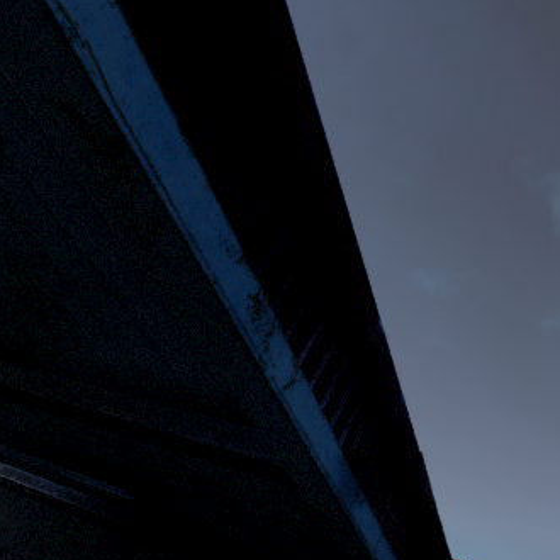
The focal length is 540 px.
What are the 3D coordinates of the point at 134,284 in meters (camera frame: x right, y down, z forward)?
(-0.67, 0.04, 2.81)

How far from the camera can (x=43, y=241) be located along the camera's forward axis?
294 cm

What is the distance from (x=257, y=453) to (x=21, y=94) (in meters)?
2.17

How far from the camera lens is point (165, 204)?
1698 mm

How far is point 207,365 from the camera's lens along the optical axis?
3.12m

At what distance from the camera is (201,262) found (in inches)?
72.4

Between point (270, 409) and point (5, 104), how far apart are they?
153 centimetres

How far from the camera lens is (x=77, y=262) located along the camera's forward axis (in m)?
2.93

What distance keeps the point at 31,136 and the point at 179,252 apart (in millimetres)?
908

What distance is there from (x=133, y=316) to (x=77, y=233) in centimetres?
57

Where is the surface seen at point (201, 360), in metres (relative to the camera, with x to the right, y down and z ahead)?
(-0.41, 0.46, 3.11)

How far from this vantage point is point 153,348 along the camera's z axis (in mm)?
3289

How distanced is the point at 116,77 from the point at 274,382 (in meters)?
1.25

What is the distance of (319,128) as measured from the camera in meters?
2.19

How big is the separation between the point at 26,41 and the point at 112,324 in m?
2.03

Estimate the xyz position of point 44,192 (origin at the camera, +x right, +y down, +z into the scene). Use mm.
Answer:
(-966, -354, 2589)

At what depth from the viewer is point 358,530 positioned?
3.17 metres

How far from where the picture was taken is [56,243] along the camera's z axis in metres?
2.89
